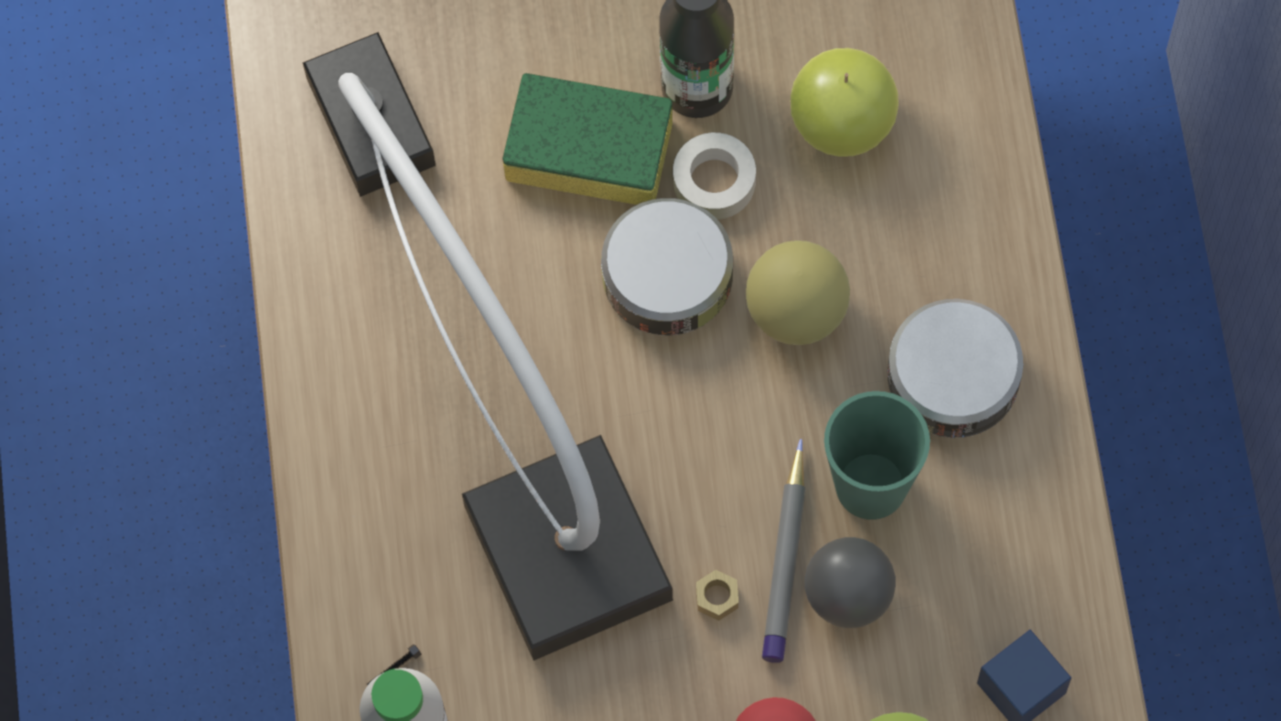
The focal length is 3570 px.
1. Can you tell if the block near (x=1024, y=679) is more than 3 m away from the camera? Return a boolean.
False
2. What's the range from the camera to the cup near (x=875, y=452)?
It's roughly 2.28 m from the lens.
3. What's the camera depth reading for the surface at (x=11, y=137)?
Depth: 3.06 m.
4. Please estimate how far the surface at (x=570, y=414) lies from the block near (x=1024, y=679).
0.34 m
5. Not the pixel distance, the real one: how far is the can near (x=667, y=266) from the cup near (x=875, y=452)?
Best guess: 0.18 m.
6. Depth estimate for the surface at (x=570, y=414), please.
I'd estimate 2.30 m.
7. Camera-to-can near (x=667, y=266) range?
Somewhere near 2.29 m.
